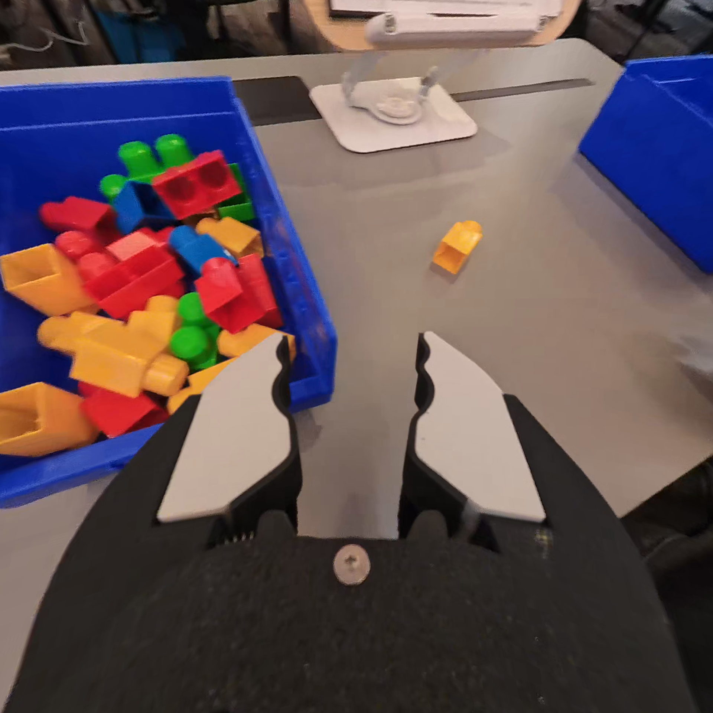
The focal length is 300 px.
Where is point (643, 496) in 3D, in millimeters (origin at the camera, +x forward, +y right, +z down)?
(253, 243, 119)

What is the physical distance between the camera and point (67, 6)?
1762 mm

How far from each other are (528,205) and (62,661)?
0.516 metres

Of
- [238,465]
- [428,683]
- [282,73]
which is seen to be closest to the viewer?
[428,683]

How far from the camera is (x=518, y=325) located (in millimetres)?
316

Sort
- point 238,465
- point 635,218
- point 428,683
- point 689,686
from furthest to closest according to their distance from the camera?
point 635,218 > point 689,686 > point 238,465 > point 428,683

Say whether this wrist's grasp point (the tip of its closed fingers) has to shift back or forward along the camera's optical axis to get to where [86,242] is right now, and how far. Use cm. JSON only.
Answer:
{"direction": "forward", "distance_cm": 10.5}

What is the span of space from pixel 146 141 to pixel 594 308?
0.492m

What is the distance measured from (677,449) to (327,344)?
0.341 meters

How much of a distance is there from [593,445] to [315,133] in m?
0.499

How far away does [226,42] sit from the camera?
148.4cm

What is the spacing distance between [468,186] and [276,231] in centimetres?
30.9

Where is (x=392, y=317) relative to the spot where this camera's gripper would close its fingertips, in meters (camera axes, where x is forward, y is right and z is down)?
(0.160, 0.038, -0.030)

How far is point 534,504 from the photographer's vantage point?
0.061 metres

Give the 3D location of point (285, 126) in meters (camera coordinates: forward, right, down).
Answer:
(0.417, -0.099, -0.321)

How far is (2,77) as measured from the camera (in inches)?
15.35

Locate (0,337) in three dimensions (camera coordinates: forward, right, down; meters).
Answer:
(0.200, -0.238, -0.013)

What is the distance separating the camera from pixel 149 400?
0.211m

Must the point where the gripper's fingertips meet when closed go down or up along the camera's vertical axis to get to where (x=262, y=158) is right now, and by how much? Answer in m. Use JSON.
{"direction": "up", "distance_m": 0.142}

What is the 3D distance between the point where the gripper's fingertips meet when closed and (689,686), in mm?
351

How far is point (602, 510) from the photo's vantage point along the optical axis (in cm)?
6.1

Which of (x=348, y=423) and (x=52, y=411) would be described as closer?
(x=52, y=411)

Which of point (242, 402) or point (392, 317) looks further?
point (392, 317)

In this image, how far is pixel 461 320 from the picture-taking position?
1.020 ft

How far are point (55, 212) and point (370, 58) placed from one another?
1.212 ft

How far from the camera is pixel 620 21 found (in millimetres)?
2797
